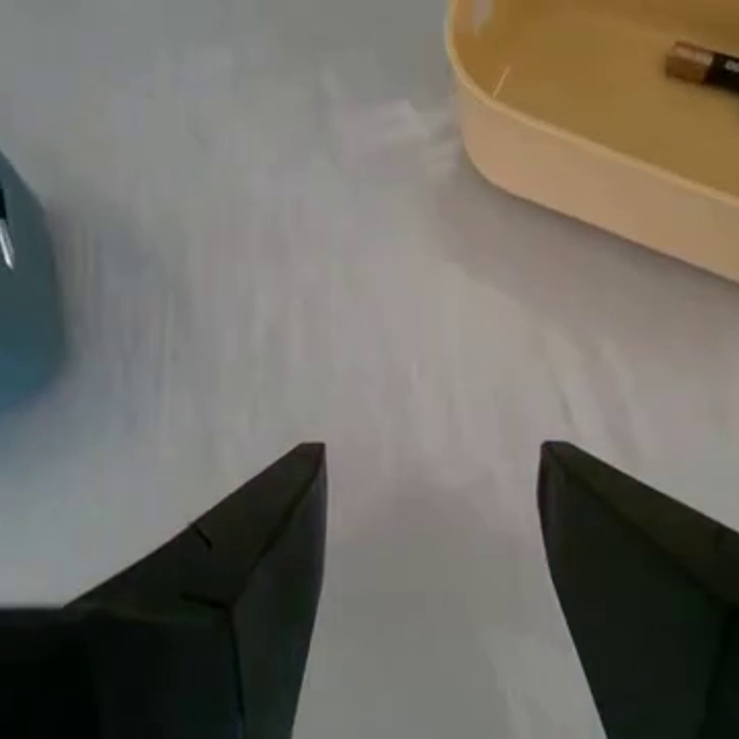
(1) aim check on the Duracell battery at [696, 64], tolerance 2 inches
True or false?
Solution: false
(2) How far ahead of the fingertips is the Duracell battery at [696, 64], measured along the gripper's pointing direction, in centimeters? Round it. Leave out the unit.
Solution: 16
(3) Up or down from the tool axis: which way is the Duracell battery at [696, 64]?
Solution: up
